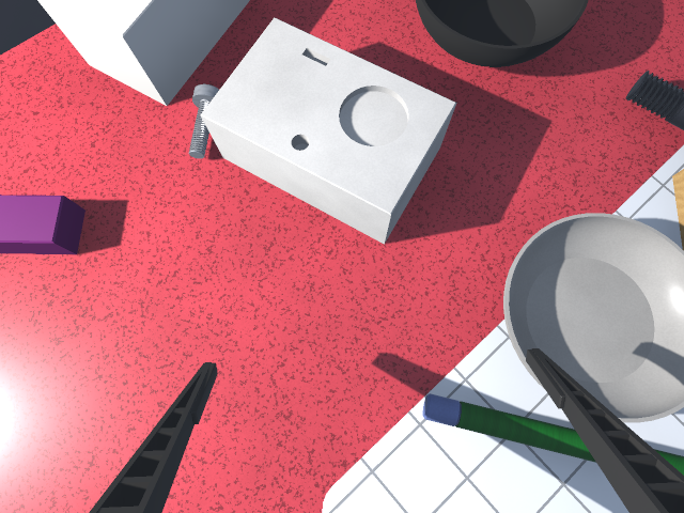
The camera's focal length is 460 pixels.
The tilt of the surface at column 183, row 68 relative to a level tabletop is 90 degrees.
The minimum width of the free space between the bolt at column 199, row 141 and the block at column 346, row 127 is 0.3 inches.
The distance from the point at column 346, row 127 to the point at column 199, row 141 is 3.1 inches.
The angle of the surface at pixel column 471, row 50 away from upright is 8 degrees.
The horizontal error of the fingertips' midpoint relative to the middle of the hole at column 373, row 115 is 4.1 inches.
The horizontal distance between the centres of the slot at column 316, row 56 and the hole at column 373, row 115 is 1.6 inches.
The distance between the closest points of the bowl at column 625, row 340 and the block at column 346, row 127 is 2.1 inches.
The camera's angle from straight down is 17 degrees.
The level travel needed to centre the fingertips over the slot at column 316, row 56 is 5.4 inches.
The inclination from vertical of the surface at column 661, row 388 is 42 degrees.
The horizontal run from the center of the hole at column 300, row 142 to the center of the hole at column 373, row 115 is 1.3 inches.
